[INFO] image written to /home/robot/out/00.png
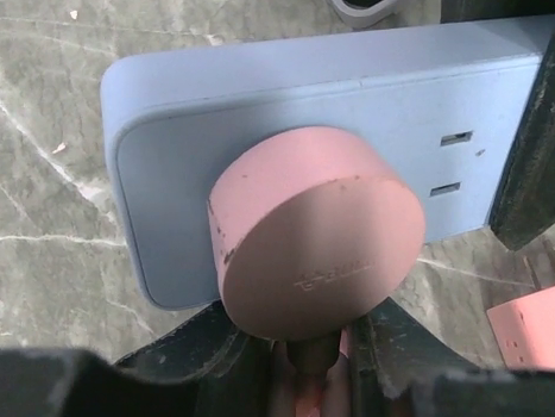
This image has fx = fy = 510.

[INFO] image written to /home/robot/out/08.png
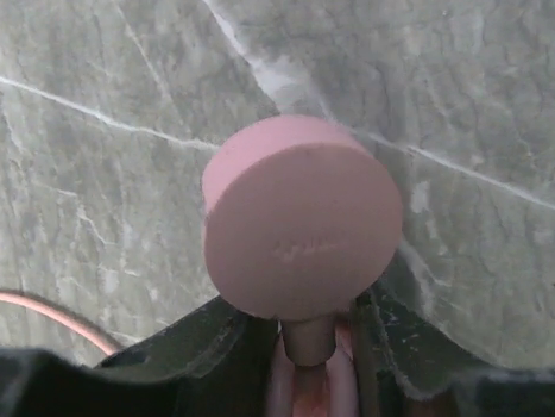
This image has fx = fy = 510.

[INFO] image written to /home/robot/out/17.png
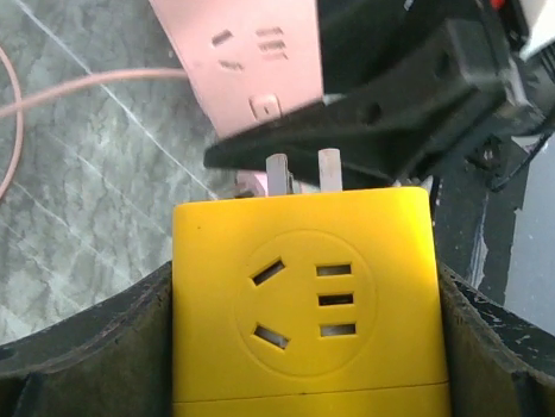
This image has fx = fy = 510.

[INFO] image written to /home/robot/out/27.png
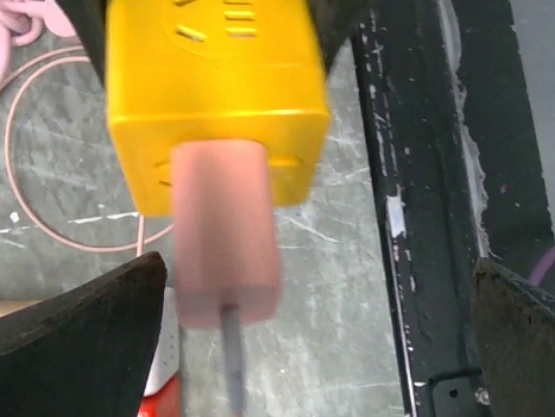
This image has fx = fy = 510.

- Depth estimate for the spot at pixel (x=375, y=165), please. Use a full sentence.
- The spot at pixel (x=375, y=165) sits 373 mm from the camera.
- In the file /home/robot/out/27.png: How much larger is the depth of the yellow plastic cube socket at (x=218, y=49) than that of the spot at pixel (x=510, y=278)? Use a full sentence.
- Seen from the camera, the yellow plastic cube socket at (x=218, y=49) lies further off than the spot at pixel (x=510, y=278) by about 28 mm.
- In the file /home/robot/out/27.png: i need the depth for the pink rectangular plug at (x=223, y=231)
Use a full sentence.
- Seen from the camera, the pink rectangular plug at (x=223, y=231) lies at a depth of 133 mm.
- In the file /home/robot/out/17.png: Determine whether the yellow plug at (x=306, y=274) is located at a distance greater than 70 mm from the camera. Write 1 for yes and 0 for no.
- 1
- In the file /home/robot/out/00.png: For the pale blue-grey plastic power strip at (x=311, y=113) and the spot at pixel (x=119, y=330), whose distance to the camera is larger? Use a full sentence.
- From the camera's viewpoint, the farther of the pale blue-grey plastic power strip at (x=311, y=113) and the spot at pixel (x=119, y=330) is the spot at pixel (x=119, y=330).
